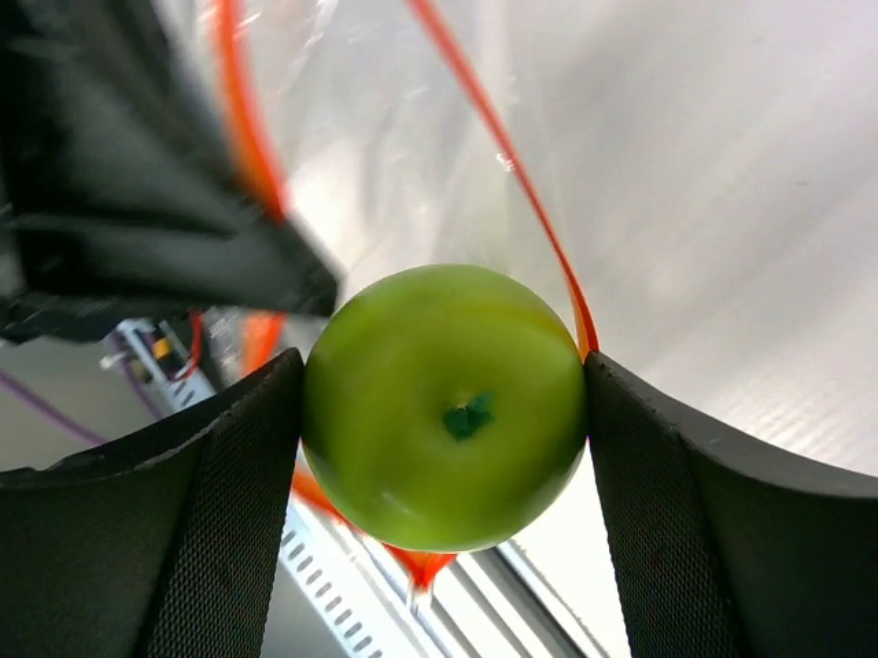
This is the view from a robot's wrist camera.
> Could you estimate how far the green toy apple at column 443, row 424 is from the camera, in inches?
The depth is 4.7 inches.
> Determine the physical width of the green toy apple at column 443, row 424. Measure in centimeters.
Approximately 6.9 centimeters.
